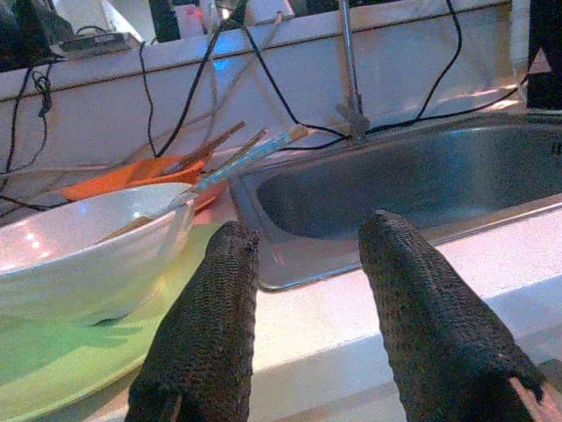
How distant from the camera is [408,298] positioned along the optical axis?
70 millimetres

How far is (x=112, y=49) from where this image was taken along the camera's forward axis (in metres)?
0.57

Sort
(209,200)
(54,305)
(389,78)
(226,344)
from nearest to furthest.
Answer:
1. (226,344)
2. (54,305)
3. (209,200)
4. (389,78)

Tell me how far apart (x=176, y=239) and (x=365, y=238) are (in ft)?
0.58

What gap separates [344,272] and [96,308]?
16.8cm

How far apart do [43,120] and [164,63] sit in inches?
8.95

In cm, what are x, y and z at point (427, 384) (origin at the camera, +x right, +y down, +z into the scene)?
(2.5, 3.0, 6.3)

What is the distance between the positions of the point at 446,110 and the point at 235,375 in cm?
81.3

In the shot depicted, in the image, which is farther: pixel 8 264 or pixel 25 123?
pixel 25 123

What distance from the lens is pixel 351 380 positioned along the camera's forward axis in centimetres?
20.8

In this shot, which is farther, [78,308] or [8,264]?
[8,264]

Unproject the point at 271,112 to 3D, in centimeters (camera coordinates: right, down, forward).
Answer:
(-2.3, -19.2, 67.6)

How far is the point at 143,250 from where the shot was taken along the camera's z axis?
0.22 m

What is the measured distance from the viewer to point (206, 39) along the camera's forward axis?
59.9 cm

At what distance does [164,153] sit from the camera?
0.65 metres

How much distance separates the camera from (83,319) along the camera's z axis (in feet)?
0.76

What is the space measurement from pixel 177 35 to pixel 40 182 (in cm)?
36.1

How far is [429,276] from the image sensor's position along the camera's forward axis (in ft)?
0.23

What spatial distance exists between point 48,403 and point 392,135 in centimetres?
65.5

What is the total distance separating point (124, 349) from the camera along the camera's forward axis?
0.22 m

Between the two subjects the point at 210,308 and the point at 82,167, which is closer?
the point at 210,308

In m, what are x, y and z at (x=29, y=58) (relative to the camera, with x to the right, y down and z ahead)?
(-0.439, -0.267, 0.609)

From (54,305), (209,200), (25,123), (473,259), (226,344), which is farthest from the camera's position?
(25,123)
